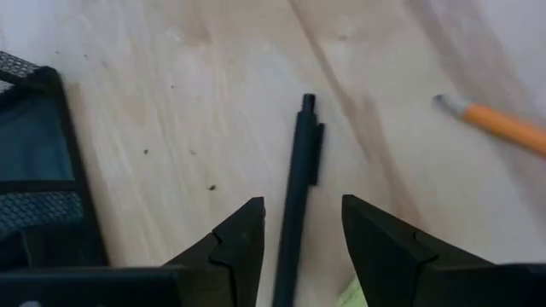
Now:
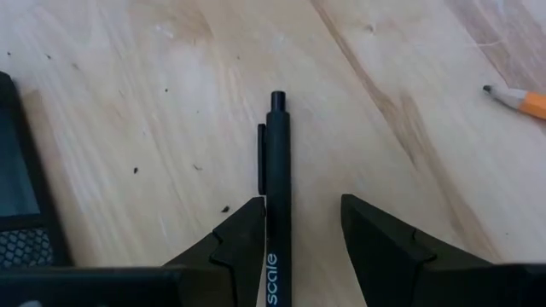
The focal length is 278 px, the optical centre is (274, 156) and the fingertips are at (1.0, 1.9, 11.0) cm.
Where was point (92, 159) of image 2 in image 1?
[114, 142]
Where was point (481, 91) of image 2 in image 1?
[433, 100]
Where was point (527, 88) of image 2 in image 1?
[475, 98]
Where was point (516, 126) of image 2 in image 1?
[460, 132]
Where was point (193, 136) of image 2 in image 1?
[191, 126]
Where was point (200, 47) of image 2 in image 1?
[201, 51]
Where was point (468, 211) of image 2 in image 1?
[410, 202]
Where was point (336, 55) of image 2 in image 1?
[312, 61]
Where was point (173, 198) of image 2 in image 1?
[173, 176]
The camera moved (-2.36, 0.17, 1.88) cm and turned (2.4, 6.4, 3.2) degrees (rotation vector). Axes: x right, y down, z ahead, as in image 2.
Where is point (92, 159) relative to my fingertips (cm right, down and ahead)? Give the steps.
In image 1: (114, 142)
Lens distortion: small
Without the rotation = (114, 142) rotated by (-2.4, -6.4, -3.2) degrees = (69, 164)
Shift in x = 69 − 92 = -23 px
Pixels from centre = 69 − 274 = -205 px
Depth = (focal length × move right − pixels from centre × move ahead) / shift = (278 × (-2.36) − (-205) × 1.88) / (-23) = (-656.08 − (-385.4)) / (-23) = -270.68 / (-23) = 11.8 cm
Right of the camera = (x − centre x) × depth / focal length = (92 − 274) × 11.8 / 278 = -7.7 cm
Down from the camera = (y − centre y) × depth / focal length = (159 − 156) × 11.8 / 278 = 0.1 cm
Offset = (right, down, depth) − fingertips = (-7.7, 0.1, 11.8) − (1.0, 1.9, 11.0) = (-8.7, -1.8, 0.8) cm
Between the fingers? no
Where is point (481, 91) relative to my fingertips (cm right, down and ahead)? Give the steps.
In image 1: (433, 100)
Lens distortion: small
Without the rotation = (433, 100) rotated by (-2.4, -6.4, -3.2) degrees = (390, 107)
Shift in x = 390 − 481 = -91 px
Pixels from centre = 390 − 274 = 116 px
Depth = (focal length × move right − pixels from centre × move ahead) / shift = (278 × (-2.36) − 116 × 1.88) / (-91) = (-656.08 − 218.08) / (-91) = -874.16 / (-91) = 9.6 cm
Right of the camera ≈ 7.3 cm
Down from the camera ≈ -2.3 cm
Offset = (right, down, depth) − fingertips = (7.3, -2.3, 9.6) − (1.0, 1.9, 11.0) = (6.3, -4.2, -1.4) cm
Between the fingers? no
